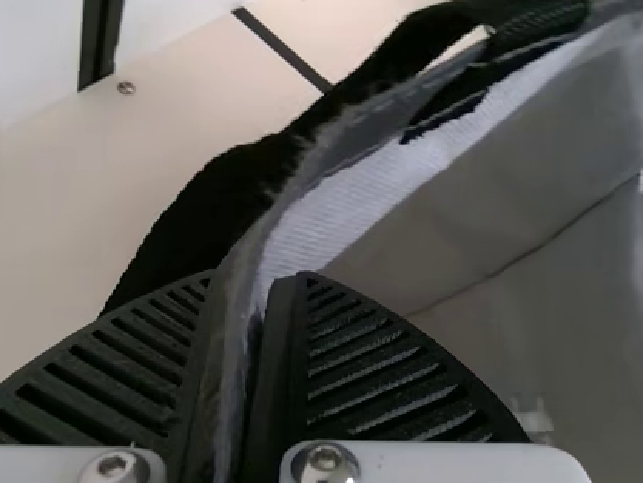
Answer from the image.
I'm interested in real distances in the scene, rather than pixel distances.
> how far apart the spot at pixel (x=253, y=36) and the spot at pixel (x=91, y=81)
around 0.179 metres
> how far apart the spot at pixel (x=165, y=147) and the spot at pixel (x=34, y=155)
around 0.102 metres
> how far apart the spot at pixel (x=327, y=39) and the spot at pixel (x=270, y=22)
around 0.064 metres
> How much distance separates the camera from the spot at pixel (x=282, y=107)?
around 0.571 metres
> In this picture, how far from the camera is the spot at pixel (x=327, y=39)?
around 0.644 metres
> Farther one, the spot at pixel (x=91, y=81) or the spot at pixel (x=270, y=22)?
the spot at pixel (x=270, y=22)
